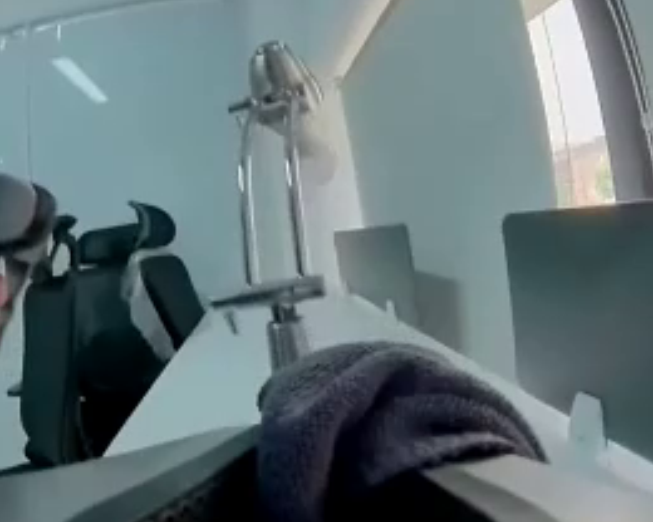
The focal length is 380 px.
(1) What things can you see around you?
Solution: A dark cloth, a white desk, a black chair, a shiny metal object, grey panels and a window.
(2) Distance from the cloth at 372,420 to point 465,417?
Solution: 24 millimeters
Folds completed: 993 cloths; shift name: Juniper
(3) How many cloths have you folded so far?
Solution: I have folded 993 cloths so far.
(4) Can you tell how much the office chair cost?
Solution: No, I can't tell the chair's price from what I see.
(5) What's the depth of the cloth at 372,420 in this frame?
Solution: 87 millimeters
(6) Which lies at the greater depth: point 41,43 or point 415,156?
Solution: point 41,43
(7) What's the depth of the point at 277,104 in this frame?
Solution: 269 millimeters
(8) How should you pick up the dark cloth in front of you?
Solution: I should pinch a raised fold of the cloth and lift it slowly so it doesn't catch on anything.
